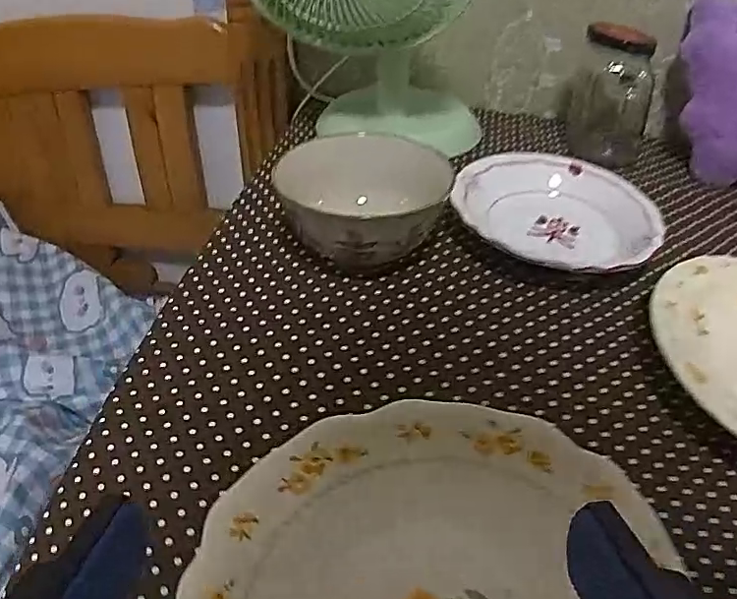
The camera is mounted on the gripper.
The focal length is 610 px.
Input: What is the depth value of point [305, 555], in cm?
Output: 25.1 centimeters
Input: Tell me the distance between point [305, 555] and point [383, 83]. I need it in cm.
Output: 47.4 centimeters
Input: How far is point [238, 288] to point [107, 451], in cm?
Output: 15.4 centimeters
